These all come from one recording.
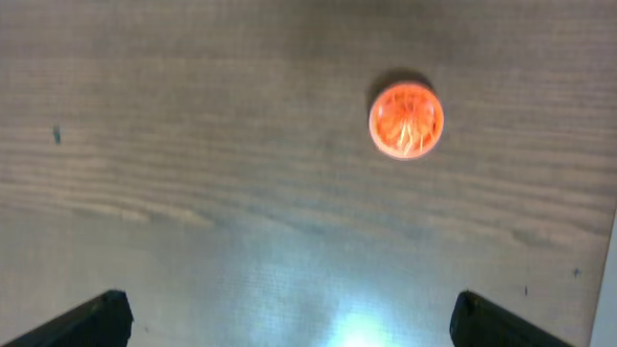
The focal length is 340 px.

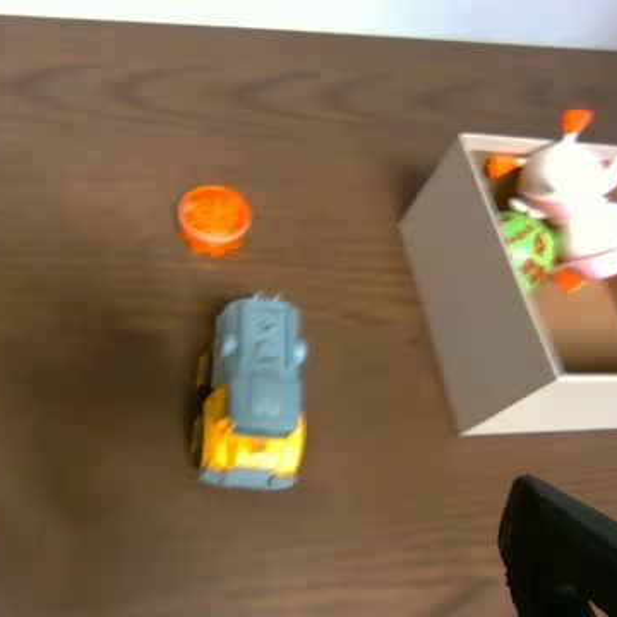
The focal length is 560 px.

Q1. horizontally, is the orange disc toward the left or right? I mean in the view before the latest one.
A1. right

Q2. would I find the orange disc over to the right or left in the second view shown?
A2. left

